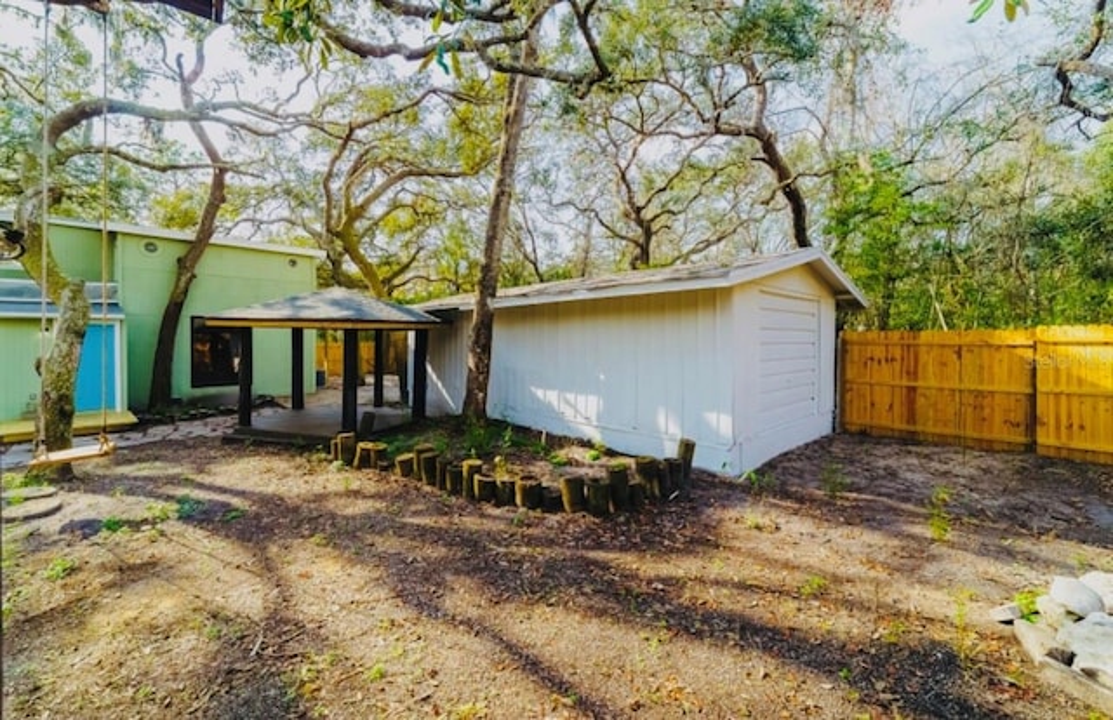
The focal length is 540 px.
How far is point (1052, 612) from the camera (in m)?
3.268
